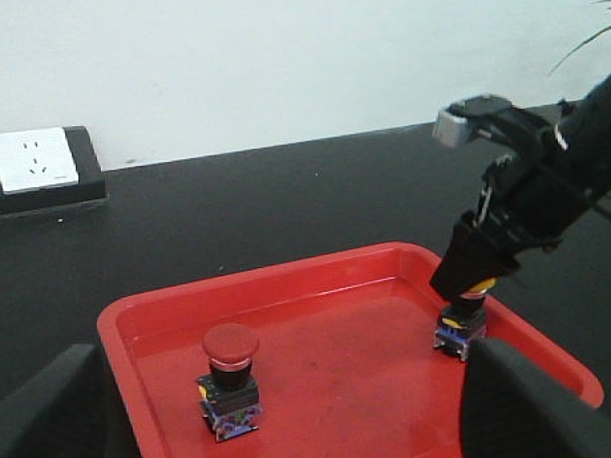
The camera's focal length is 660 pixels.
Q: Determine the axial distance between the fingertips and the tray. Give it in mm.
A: 320 mm
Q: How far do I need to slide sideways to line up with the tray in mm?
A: 59 mm right
